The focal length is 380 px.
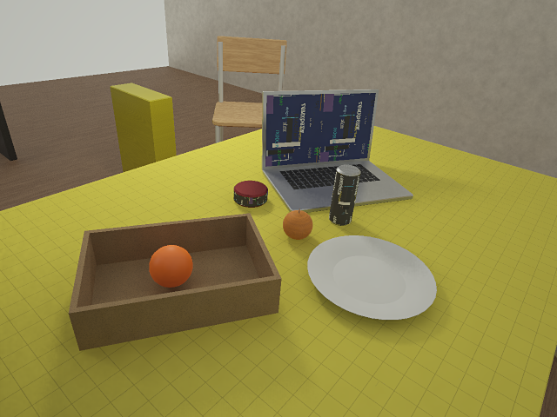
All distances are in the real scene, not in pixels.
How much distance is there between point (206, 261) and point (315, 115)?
55.3 cm

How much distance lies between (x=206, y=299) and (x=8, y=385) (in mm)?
272

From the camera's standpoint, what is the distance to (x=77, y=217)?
83.7cm

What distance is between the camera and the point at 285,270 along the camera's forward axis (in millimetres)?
730

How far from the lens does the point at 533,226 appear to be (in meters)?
0.939

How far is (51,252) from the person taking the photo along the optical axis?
0.730m

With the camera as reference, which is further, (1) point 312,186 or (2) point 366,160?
(2) point 366,160

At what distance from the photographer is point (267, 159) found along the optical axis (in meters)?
1.078

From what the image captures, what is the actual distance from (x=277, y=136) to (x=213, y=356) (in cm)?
66.1

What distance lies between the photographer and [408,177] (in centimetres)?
113.6

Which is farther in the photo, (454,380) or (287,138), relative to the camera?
(287,138)

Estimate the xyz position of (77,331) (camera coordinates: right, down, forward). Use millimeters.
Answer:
(-278, 171, 528)

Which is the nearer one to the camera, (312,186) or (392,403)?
(392,403)

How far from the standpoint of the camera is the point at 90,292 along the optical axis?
618mm

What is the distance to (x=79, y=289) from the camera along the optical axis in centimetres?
54.7

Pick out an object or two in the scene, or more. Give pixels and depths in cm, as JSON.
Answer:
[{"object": "laptop", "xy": [320, 146], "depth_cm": 111.9}, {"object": "plate", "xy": [372, 277], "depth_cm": 72.4}, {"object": "can", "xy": [344, 195], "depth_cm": 83.6}]

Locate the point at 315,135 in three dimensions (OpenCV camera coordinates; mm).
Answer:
(107, -209, 1099)

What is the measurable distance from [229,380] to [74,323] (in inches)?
8.85
